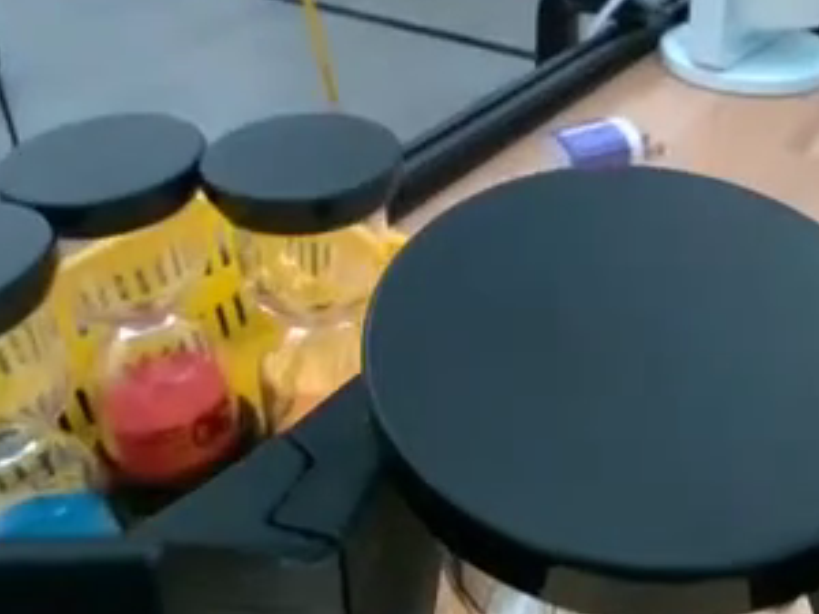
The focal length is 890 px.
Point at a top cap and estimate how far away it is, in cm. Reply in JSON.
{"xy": [304, 170], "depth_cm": 19.8}
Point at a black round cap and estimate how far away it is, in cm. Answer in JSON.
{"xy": [642, 367], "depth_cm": 7.4}
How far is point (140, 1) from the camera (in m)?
3.23
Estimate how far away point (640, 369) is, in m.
0.07
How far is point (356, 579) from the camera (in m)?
0.06
